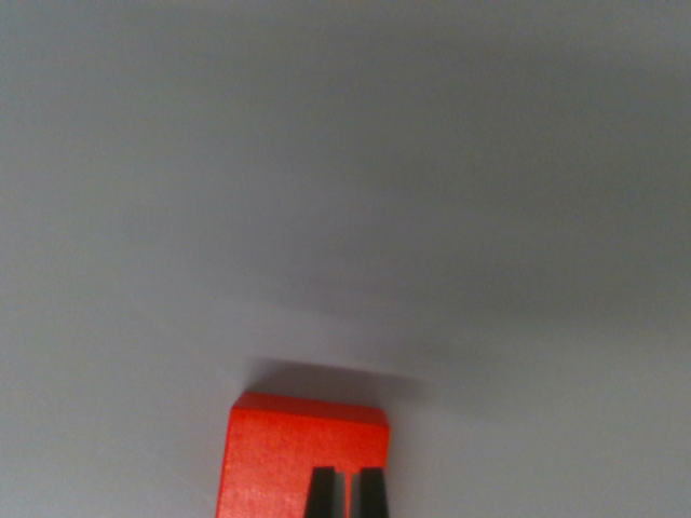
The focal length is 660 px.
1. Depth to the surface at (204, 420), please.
19.9cm.
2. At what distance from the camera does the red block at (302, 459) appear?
18.0cm.
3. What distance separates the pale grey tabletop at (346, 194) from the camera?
19.9cm.
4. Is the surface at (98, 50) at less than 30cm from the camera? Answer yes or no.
Yes.
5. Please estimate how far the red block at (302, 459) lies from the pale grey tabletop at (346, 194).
7.8cm.
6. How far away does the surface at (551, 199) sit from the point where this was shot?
20.1cm.
